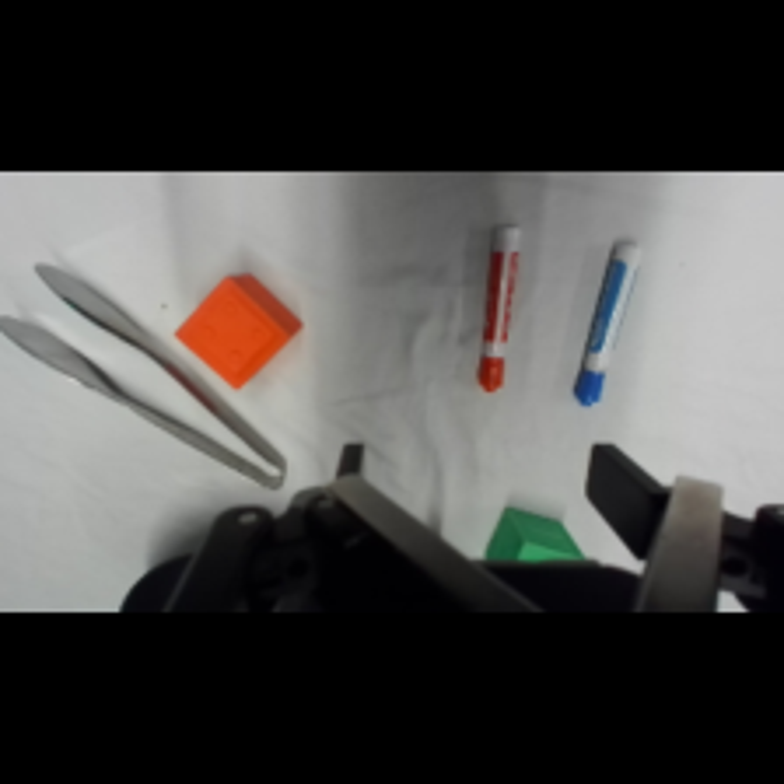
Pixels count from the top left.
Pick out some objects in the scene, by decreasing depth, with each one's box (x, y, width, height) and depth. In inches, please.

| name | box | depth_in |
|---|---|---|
| green block | [486, 508, 98, 56] | 14.1 |
| metal tongs | [0, 266, 287, 224] | 12.9 |
| blue marker | [574, 242, 66, 164] | 12.9 |
| red marker | [480, 228, 42, 164] | 12.8 |
| orange cube | [175, 276, 126, 112] | 11.5 |

